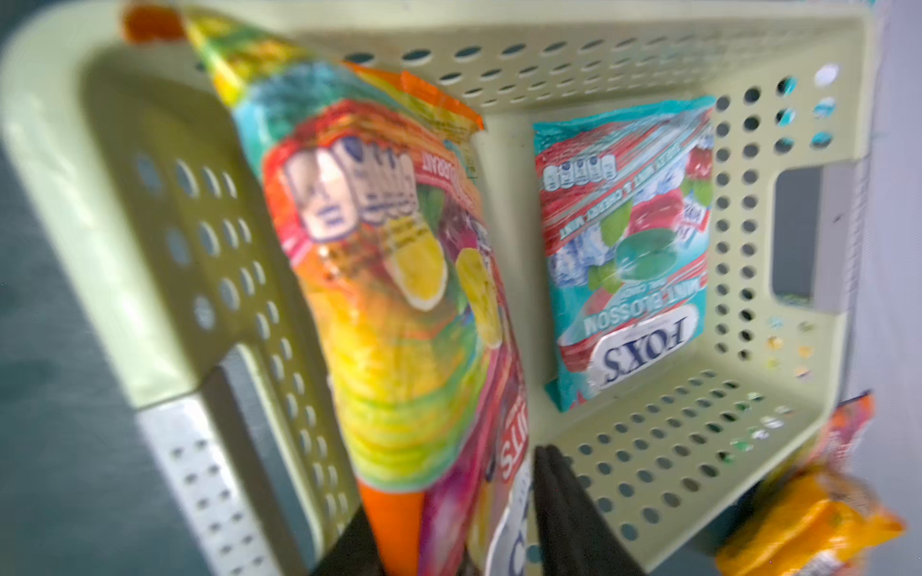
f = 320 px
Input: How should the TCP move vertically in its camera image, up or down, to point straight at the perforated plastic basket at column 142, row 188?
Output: up
